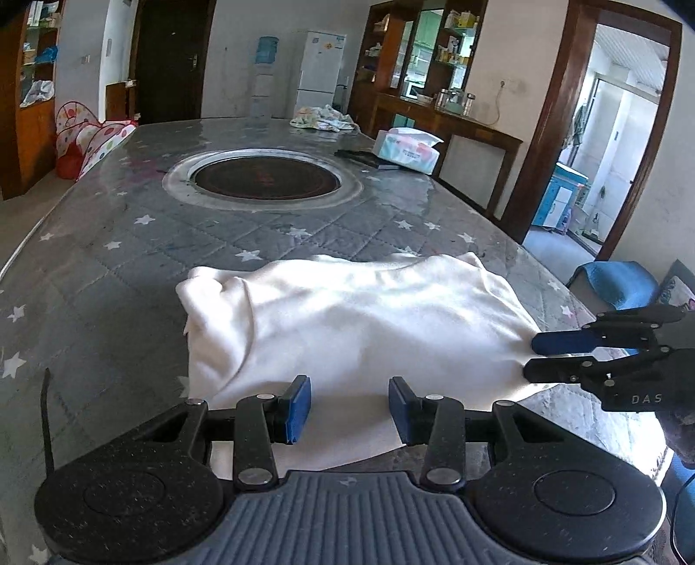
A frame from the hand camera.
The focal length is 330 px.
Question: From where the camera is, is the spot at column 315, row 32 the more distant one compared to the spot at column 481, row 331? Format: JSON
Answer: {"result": true}

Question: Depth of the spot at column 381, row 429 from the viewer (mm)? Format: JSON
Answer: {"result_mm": 158}

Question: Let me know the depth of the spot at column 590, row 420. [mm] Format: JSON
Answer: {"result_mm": 203}

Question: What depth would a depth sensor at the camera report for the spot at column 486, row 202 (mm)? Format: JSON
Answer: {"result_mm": 2221}

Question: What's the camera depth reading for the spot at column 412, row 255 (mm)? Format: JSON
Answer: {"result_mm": 341}

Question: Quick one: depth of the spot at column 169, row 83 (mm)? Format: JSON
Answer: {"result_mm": 2937}

